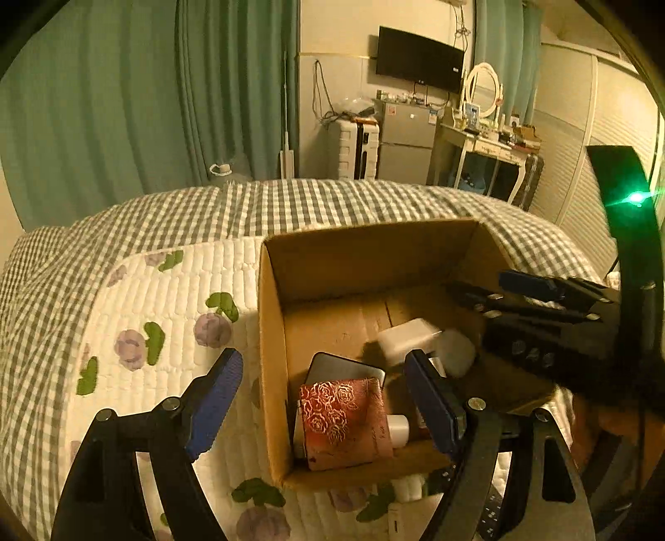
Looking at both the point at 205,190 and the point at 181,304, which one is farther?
the point at 205,190

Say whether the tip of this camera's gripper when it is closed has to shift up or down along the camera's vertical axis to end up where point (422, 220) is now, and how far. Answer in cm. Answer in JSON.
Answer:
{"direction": "up", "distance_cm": 9.4}

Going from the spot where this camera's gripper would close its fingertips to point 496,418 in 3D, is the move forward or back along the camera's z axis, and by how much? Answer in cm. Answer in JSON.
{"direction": "back", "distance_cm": 6.9}

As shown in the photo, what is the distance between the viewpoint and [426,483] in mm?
179

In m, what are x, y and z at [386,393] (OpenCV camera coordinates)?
(0.063, 0.107, 0.231)

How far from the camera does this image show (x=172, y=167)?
4.831 ft

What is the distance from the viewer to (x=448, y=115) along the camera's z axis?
5.034 ft

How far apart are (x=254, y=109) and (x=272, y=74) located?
324 millimetres

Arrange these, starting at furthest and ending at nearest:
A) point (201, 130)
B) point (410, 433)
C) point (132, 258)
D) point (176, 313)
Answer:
point (201, 130), point (132, 258), point (176, 313), point (410, 433)

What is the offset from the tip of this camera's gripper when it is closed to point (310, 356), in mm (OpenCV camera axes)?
(-12, 39, 127)

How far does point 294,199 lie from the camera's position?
1.389 ft

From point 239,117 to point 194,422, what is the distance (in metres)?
2.17

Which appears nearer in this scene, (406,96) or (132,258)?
(132,258)

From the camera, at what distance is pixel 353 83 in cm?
148.2

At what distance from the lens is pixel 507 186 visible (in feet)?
5.84

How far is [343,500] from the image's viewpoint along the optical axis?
0.17m

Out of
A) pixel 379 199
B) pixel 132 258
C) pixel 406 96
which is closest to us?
pixel 132 258

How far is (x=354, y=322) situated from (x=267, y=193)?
0.29m

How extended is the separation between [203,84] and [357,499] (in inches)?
91.26

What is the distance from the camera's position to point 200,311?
0.904 ft

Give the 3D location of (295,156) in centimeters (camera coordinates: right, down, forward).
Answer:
(-22.0, -105.8, 191.9)

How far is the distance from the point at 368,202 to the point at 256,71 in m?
1.84

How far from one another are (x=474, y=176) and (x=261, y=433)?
96.19 inches

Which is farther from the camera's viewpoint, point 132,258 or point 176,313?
point 132,258

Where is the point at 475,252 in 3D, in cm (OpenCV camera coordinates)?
(16.6, -3.5, 24.1)

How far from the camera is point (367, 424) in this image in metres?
0.17

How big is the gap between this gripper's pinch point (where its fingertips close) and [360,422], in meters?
0.09
